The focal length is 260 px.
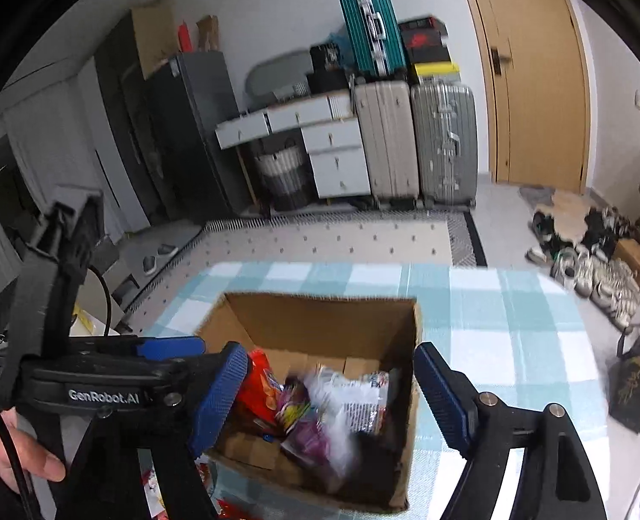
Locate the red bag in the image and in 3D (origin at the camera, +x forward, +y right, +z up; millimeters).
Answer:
[260,388], at (201, -52, -109)

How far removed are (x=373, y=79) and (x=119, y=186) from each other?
2792 millimetres

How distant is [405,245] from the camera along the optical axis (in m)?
1.22

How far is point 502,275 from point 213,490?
0.46 meters

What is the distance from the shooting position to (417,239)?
1.23 meters

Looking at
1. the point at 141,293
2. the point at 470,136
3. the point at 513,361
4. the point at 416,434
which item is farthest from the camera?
the point at 141,293

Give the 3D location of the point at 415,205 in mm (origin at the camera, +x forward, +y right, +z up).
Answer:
(1493, 570, 337)

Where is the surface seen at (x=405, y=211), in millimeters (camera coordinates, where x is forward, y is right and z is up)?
(1502, 505, 294)

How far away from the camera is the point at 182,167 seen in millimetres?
1882

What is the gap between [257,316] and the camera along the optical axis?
0.27 metres

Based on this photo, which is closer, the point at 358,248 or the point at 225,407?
the point at 225,407

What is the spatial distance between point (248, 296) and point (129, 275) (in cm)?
180.9

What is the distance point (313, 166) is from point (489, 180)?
52.38 inches

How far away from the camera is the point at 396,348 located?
23.4 centimetres

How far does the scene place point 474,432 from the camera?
0.180ft

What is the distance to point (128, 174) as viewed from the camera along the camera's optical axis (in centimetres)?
216.3

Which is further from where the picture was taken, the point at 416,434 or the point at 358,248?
the point at 358,248

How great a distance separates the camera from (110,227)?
8.265 ft

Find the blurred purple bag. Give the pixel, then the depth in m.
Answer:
(313, 433), 0.152 m
